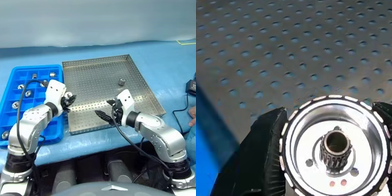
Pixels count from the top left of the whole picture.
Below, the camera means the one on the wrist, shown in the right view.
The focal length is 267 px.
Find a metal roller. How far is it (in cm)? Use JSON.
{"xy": [334, 159], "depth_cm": 8.2}
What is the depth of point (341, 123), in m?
0.096
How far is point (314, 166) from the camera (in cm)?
8.8
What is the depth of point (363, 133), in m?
0.093
